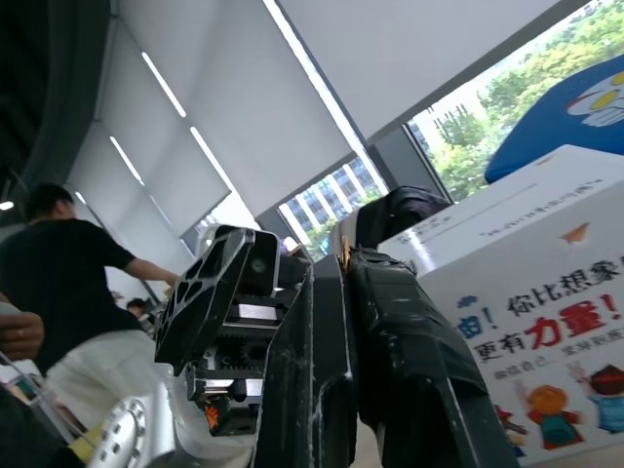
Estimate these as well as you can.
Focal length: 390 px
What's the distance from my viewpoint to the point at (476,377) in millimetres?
About 59 mm.

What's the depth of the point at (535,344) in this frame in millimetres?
About 214 mm.

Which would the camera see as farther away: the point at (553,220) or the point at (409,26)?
The point at (409,26).

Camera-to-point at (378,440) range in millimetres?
About 64 mm.

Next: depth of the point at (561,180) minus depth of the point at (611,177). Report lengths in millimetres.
About 36 mm.

